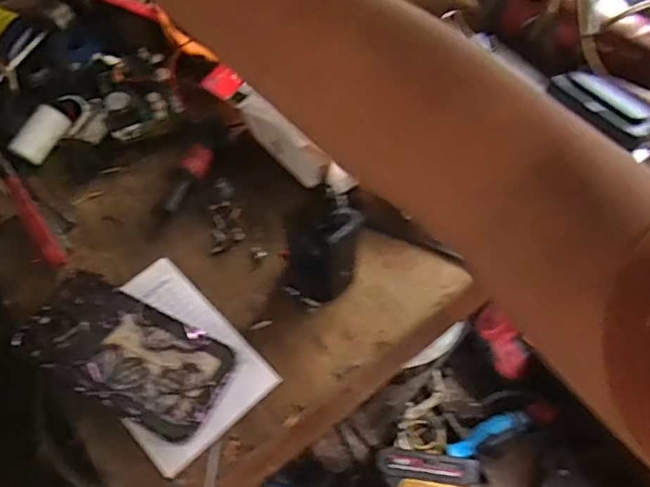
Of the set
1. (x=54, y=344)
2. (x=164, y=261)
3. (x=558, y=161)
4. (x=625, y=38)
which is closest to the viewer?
(x=558, y=161)

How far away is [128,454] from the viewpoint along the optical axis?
39.6cm

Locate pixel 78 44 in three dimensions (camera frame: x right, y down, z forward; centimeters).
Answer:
(-26.1, -21.1, 59.7)

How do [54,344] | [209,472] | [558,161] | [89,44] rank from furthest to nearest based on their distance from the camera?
[89,44] → [54,344] → [209,472] → [558,161]

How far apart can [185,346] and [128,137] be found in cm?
22.9

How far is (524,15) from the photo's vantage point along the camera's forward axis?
1.938 feet

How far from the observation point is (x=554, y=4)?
56.9 centimetres

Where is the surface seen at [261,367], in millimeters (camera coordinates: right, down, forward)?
(-49, 95, 429)

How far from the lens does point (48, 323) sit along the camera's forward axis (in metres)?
0.438

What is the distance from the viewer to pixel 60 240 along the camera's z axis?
1.577 ft

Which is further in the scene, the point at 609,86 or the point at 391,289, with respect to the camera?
the point at 609,86

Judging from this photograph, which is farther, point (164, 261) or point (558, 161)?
point (164, 261)

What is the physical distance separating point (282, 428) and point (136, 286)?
17.1 cm

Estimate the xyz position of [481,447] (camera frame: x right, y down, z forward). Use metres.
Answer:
(0.195, 0.254, 0.697)

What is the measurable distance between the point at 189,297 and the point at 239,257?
5.5cm

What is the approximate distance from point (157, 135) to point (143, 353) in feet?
0.750

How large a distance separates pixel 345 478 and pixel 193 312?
0.347m

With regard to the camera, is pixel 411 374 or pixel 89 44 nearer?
pixel 89 44

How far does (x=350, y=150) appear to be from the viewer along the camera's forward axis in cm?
25.2

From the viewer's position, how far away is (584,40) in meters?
0.561

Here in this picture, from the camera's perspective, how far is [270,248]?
487mm

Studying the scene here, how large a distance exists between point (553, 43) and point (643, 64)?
8.8 centimetres

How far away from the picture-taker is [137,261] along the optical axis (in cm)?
49.2
